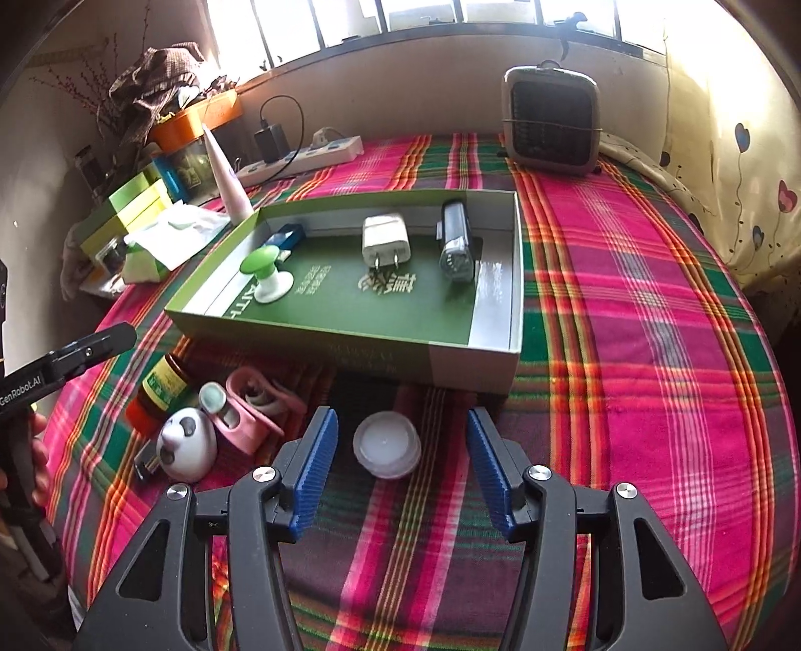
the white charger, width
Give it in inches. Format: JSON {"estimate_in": 1.2}
